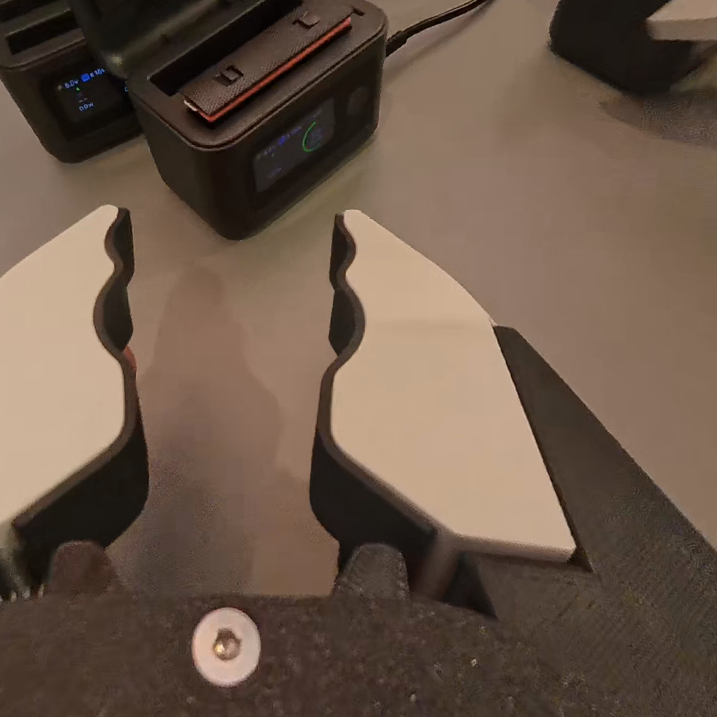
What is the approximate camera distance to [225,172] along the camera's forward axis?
15.0cm

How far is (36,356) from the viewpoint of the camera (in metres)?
0.077

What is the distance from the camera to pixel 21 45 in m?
0.159

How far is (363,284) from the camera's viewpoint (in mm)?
102

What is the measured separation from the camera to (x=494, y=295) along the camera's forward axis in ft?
0.605

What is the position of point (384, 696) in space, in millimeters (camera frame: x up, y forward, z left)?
(-27, 54, -1)

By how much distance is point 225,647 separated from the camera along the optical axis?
0.186 feet

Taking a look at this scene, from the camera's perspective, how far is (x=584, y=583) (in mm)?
70

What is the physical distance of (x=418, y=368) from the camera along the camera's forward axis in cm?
8.9

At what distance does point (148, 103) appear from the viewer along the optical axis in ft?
0.477
